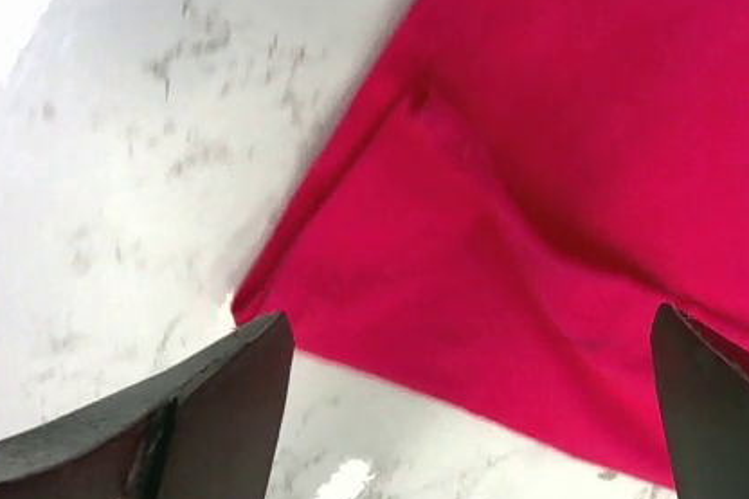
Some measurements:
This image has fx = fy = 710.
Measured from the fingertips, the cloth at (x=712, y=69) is 14 centimeters away.
